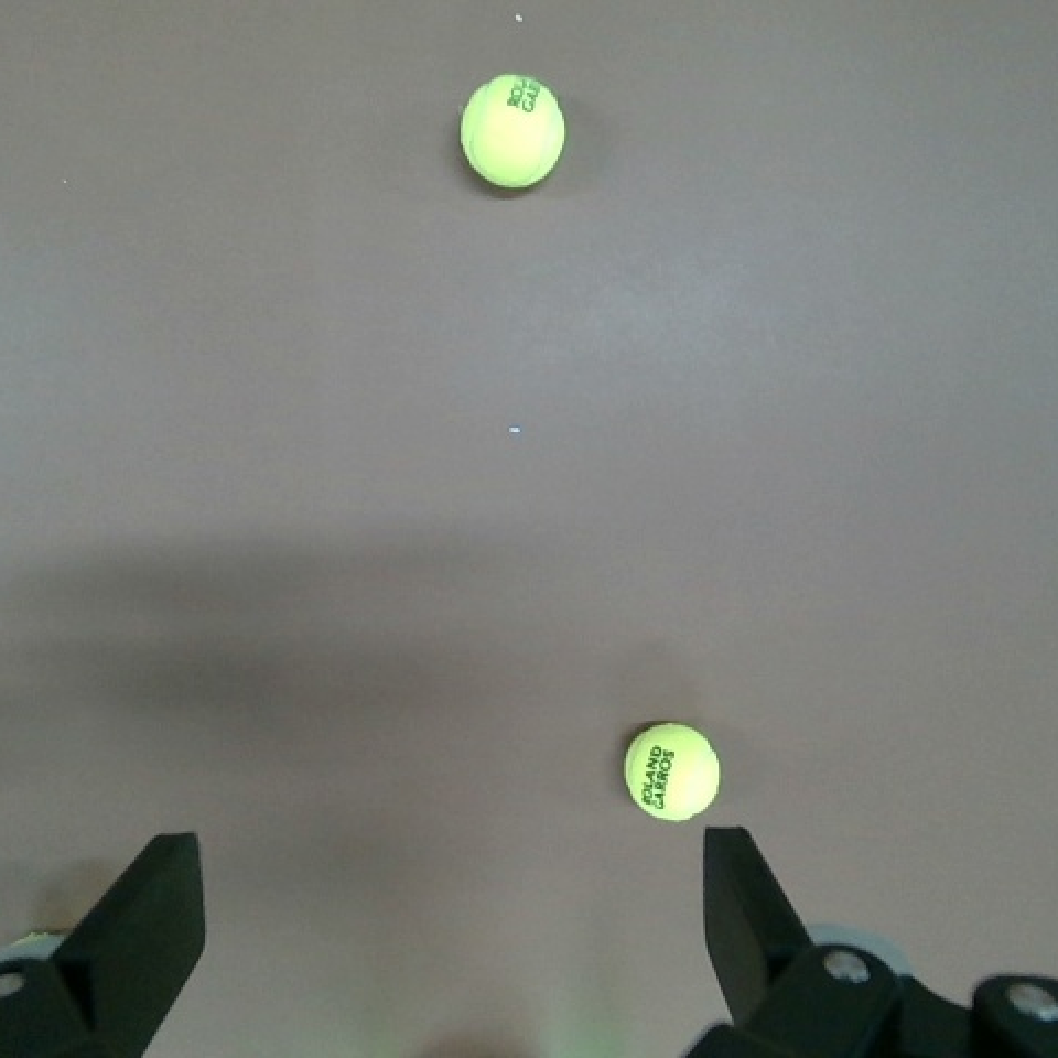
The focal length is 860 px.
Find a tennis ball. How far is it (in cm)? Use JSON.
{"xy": [512, 122], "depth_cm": 53.8}
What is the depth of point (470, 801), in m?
0.666
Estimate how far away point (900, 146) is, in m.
0.592
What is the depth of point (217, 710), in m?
0.657
